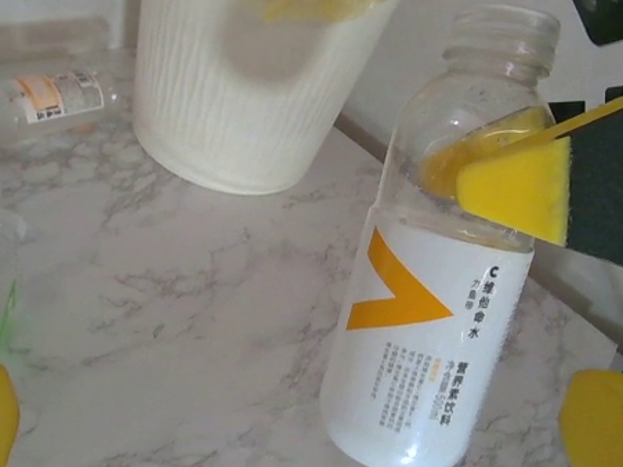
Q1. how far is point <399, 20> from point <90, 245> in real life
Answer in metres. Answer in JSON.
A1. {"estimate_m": 0.499}

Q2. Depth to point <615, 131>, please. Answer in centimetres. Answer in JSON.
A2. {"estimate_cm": 16.6}

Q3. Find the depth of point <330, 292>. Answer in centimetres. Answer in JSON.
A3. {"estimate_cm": 52.7}

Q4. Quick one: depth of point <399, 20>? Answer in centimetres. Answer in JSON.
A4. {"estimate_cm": 71.9}

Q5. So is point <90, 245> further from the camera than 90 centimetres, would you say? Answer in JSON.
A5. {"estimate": false}

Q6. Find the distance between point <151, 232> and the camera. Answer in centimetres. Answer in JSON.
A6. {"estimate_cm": 49.7}

